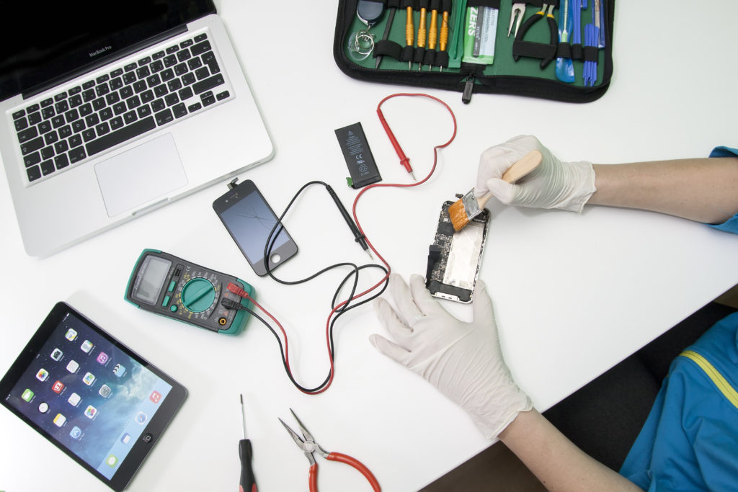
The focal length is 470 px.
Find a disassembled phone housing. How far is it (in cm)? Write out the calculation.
Position in the image: (456, 256)
Edge pixels: (446, 298), (454, 202)
Apparent span = √((454 - 446)² + (298 - 202)²) = 96 px
Actual span ≈ 11.7 cm
Distance from the camera = focal length × actual span / apparent span = 470 × 11.7 / 96 = 57.3 cm
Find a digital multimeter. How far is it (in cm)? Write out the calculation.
Position in the image: (186, 292)
Edge pixels: (131, 273), (248, 314)
Apparent span = √((248 - 131)² + (314 - 273)²) = 124 px
Actual span ≈ 14.9 cm
Distance from the camera = focal length × actual span / apparent span = 470 × 14.9 / 124 = 56.5 cm
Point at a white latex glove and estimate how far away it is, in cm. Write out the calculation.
Position in the image: (452, 352)
Edge pixels: (390, 290), (517, 414)
Apparent span = √((517 - 390)² + (414 - 290)²) = 177 px
Actual span ≈ 20.3 cm
Distance from the camera = focal length × actual span / apparent span = 470 × 20.3 / 177 = 53.9 cm
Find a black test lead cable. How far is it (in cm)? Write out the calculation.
Position in the image: (341, 285)
Edge pixels: (321, 392), (327, 184)
Apparent span = √((327 - 321)² + (392 - 184)²) = 208 px
Actual span ≈ 25.2 cm
Distance from the camera = focal length × actual span / apparent span = 470 × 25.2 / 208 = 56.9 cm
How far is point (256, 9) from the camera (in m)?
0.671
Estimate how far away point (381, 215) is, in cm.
60.0
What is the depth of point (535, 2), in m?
0.624
